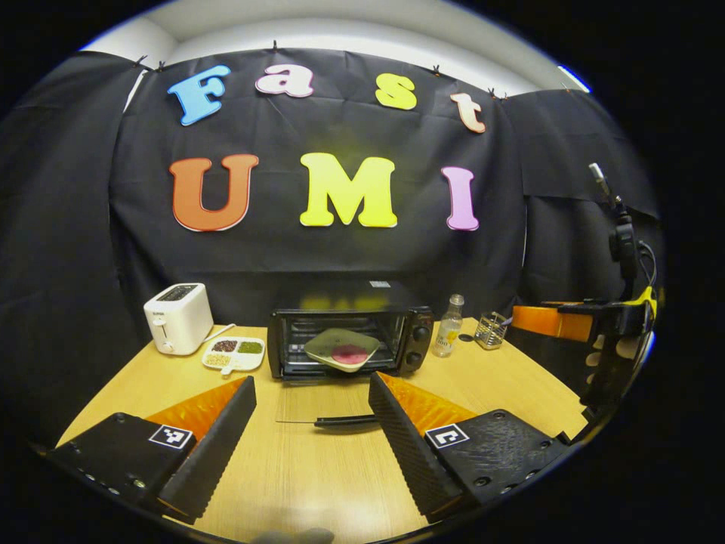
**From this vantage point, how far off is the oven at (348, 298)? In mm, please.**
487mm or so.

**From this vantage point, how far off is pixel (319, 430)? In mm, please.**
320mm or so.

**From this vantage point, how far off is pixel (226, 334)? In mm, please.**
568mm or so.

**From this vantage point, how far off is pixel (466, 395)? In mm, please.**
423mm or so.

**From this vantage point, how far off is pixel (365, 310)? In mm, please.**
433mm or so.

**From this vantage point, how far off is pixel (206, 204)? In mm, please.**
616mm or so.

